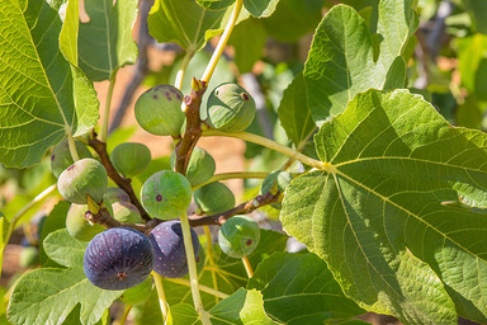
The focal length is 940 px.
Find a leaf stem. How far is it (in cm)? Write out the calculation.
Location: (266, 145)
Opposite edges: (204, 130), (324, 164)
Span in the image = sqrt((324 - 204)^2 + (164 - 130)^2) = 125 px
Physical span: about 8.2 cm
Distance from the camera = focal length * physical span / span in the image = 940 * 8.2 / 125 = 61.7 cm
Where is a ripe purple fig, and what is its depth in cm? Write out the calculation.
Location: (118, 259)
Opposite edges: (84, 269), (151, 248)
Span in the image = sqrt((151 - 84)^2 + (269 - 248)^2) = 70 px
Physical span: about 4.3 cm
Distance from the camera = focal length * physical span / span in the image = 940 * 4.3 / 70 = 57.7 cm
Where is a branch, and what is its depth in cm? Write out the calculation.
Location: (190, 126)
Opposite edges: (181, 173), (199, 81)
Span in the image = sqrt((199 - 181)^2 + (173 - 81)^2) = 94 px
Physical span: about 6.1 cm
Distance from the camera = focal length * physical span / span in the image = 940 * 6.1 / 94 = 61.0 cm
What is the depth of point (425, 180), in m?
0.609
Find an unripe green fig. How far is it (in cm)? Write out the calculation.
Location: (160, 111)
Opposite edges: (152, 88), (169, 135)
Span in the image = sqrt((169 - 152)^2 + (135 - 88)^2) = 50 px
Physical span: about 3.2 cm
Distance from the camera = focal length * physical span / span in the image = 940 * 3.2 / 50 = 60.2 cm
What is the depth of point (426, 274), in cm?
60.4
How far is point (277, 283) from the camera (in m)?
0.654
